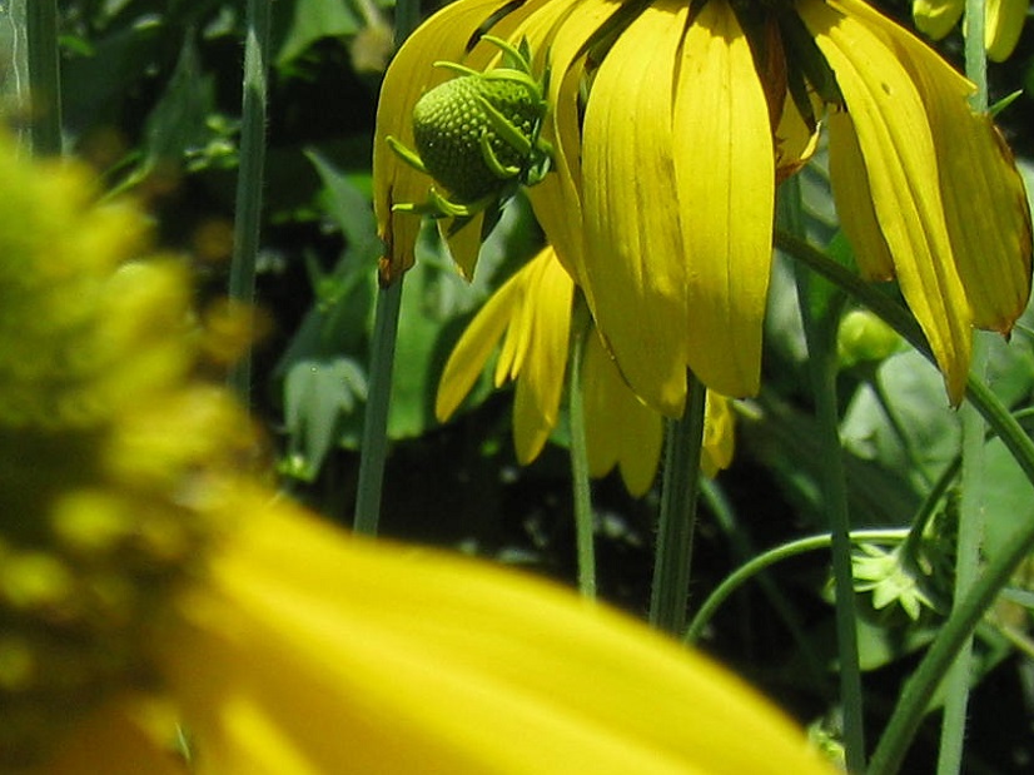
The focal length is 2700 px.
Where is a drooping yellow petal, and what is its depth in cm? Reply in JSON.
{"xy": [639, 205], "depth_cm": 23.3}
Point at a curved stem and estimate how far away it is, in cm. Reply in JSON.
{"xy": [254, 34], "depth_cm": 26.5}
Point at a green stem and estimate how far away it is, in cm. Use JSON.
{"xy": [403, 30], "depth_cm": 26.3}
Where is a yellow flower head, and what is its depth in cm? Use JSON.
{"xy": [729, 64], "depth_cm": 24.8}
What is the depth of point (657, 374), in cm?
22.5
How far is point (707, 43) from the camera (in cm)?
25.3
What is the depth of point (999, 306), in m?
0.246
